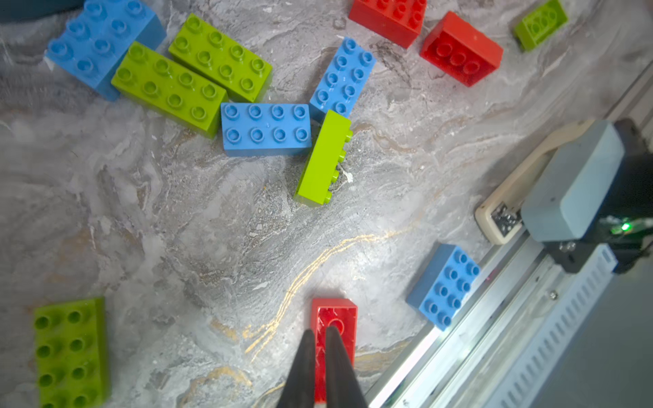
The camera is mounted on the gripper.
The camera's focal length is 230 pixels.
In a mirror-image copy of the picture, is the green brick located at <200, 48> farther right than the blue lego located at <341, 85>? Yes
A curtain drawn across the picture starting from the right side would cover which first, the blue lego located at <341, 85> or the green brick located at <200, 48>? The blue lego
